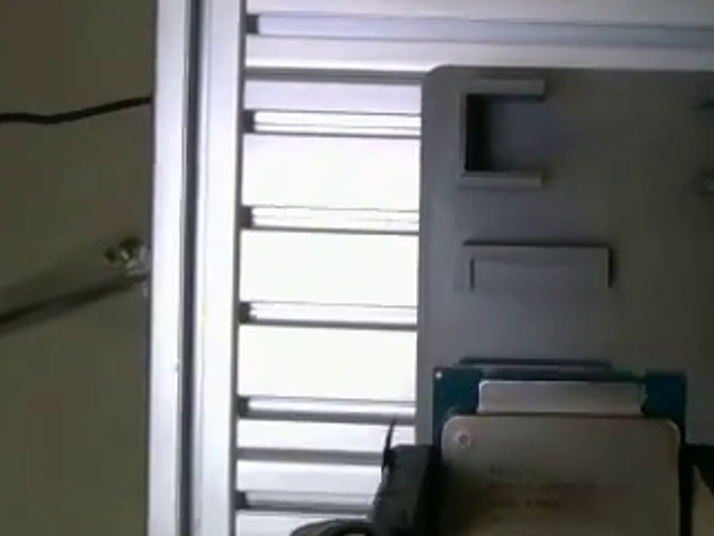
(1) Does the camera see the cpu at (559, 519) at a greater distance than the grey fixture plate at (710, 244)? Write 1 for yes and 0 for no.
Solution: 0
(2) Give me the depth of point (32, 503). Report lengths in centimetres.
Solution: 132.1 centimetres
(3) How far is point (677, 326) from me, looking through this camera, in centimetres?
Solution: 34.1 centimetres
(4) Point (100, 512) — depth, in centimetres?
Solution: 130.2 centimetres
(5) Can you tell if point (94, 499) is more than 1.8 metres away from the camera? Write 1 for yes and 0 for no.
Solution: 0
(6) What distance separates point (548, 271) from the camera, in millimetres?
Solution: 335 millimetres
